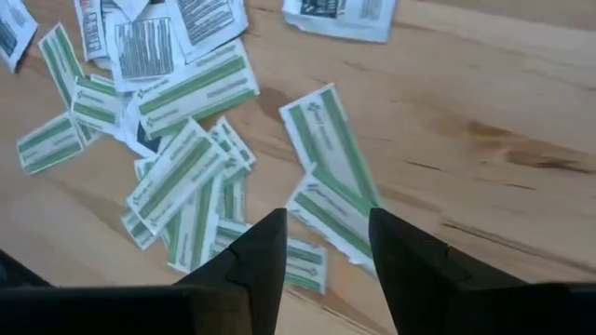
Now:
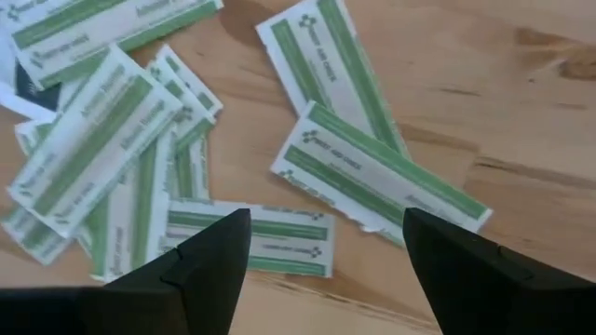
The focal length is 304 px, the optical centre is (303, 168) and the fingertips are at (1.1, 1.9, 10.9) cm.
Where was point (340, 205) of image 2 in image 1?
[332, 240]
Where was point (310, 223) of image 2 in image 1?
[310, 250]
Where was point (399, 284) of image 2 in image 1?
[375, 308]
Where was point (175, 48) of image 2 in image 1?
[228, 119]
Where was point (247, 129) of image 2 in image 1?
[270, 177]
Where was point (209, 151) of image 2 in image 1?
[245, 189]
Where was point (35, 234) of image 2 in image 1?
[138, 229]
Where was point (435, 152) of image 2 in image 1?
[406, 210]
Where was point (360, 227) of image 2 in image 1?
[347, 259]
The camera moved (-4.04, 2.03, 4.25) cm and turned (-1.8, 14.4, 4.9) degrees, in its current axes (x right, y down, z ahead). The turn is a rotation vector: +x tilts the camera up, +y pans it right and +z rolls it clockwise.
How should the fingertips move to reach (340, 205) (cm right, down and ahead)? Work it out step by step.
Match in image 1: (332, 240)
Lens distortion: small
Corrected for the turn = (332, 240) rotated by (1.8, -14.4, -4.9) degrees = (261, 231)
Disparity in x = 261 - 340 = -79 px
Pixels from centre = 261 - 303 = -42 px
Depth = (focal length × move right - pixels from centre × move ahead) / disparity = (304 × (-4.04) - (-42) × 4.25) / (-79) = (-1228.16 - (-178.5)) / (-79) = -1049.66 / (-79) = 13.3 cm
Right of the camera = (x - centre x) × depth / focal length = (340 - 303) × 13.3 / 304 = 1.6 cm
Down from the camera = (y - centre y) × depth / focal length = (205 - 168) × 13.3 / 304 = 1.6 cm
From the fingertips = (right, down, depth) - fingertips = (1.6, 1.6, 13.3) - (1.1, 1.9, 10.9) = (0.5, -0.3, 2.4) cm
Between the fingers? no
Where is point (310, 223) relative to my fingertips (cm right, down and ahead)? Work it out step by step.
Match in image 1: (310, 250)
Lens distortion: small
Corrected for the turn = (310, 250) rotated by (1.8, -14.4, -4.9) degrees = (240, 244)
Disparity in x = 240 - 310 = -70 px
Pixels from centre = 240 - 303 = -63 px
Depth = (focal length × move right - pixels from centre × move ahead) / disparity = (304 × (-4.04) - (-63) × 4.25) / (-70) = (-1228.16 - (-267.75)) / (-70) = -960.41 / (-70) = 13.7 cm
Right of the camera = (x - centre x) × depth / focal length = (310 - 303) × 13.7 / 304 = 0.3 cm
Down from the camera = (y - centre y) × depth / focal length = (223 - 168) × 13.7 / 304 = 2.5 cm
From the fingertips = (right, down, depth) - fingertips = (0.3, 2.5, 13.7) - (1.1, 1.9, 10.9) = (-0.8, 0.6, 2.8) cm
Between the fingers? no
